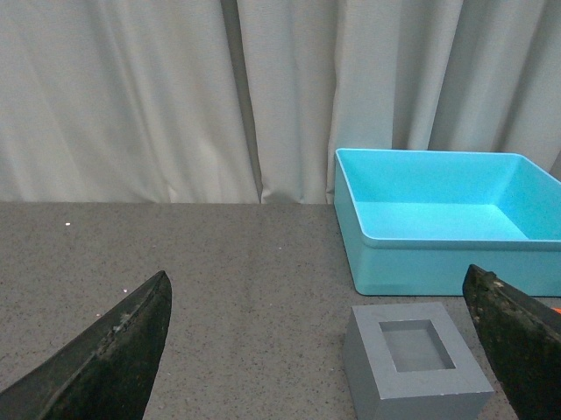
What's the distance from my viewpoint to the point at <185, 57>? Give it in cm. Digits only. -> 49.5
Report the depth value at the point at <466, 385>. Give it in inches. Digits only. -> 10.7
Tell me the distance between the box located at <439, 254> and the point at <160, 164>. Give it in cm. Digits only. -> 44.5
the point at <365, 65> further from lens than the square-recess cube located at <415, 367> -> yes
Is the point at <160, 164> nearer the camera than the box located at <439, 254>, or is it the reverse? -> box located at <439, 254>
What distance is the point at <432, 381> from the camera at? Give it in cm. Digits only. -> 27.4
